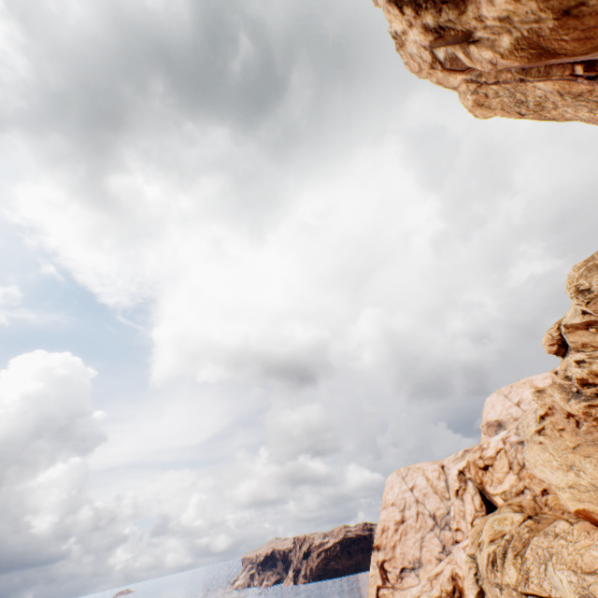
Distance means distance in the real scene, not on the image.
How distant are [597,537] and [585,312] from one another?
96.0 feet

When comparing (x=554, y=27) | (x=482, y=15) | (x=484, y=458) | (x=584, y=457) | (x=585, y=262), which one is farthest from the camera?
(x=484, y=458)

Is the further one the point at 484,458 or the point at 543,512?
the point at 484,458

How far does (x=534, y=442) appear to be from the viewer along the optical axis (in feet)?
141

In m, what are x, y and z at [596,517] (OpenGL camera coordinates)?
(34.59, -25.36, -34.75)

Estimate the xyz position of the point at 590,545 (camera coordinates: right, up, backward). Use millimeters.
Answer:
(33584, -28409, -34500)

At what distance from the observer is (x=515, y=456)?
184 feet

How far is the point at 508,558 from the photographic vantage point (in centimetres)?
3931

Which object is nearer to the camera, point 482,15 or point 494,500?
point 482,15

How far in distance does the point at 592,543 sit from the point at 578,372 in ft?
70.7

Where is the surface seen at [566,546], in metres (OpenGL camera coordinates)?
(32.09, -29.63, -35.84)

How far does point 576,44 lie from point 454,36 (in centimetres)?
191

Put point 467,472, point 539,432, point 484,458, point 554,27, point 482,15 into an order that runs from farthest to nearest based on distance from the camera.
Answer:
point 467,472
point 484,458
point 539,432
point 482,15
point 554,27

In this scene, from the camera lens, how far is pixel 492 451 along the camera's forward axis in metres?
60.2

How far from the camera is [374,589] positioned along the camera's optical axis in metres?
72.3

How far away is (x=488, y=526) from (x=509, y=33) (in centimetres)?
6044

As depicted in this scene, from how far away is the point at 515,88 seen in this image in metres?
15.5

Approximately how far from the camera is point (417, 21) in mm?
5504

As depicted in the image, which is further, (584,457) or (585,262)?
(584,457)

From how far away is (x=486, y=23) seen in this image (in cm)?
464

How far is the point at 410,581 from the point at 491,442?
43596mm

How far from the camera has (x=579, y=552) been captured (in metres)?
34.5

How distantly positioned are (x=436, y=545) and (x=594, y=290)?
3159 inches
